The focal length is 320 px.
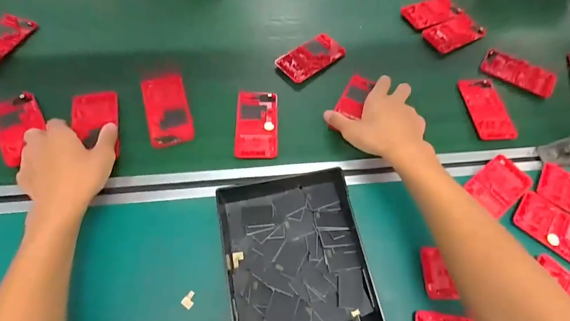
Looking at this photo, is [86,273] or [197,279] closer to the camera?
[86,273]

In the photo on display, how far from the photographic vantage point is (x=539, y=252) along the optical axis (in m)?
0.412

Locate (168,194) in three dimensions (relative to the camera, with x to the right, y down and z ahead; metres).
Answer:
(-0.163, 0.048, 0.461)

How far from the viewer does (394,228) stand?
1.404ft

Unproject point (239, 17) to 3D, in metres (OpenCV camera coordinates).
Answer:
(-0.115, -0.369, 0.843)

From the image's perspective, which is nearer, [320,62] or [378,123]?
[378,123]

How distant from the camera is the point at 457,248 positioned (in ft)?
1.033

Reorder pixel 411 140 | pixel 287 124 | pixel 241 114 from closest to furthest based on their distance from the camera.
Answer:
pixel 411 140, pixel 241 114, pixel 287 124

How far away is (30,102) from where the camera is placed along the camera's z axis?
0.506m

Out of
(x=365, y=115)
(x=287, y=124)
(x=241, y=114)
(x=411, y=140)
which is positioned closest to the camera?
(x=411, y=140)

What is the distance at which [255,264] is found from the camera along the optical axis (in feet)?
1.244

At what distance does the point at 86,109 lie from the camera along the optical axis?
1.686 feet

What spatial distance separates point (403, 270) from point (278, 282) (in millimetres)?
164

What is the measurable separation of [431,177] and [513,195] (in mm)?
196

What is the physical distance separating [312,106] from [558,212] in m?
0.525

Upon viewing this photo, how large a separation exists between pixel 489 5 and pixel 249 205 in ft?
2.743

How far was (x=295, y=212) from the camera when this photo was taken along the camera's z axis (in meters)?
0.417

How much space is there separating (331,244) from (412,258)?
0.114m

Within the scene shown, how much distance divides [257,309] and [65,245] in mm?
215

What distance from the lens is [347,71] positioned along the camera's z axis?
0.789m

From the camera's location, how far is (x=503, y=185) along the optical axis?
45.3 cm

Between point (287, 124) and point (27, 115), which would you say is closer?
point (27, 115)

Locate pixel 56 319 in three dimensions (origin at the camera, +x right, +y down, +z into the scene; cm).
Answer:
(-22.5, 15.7, 32.7)
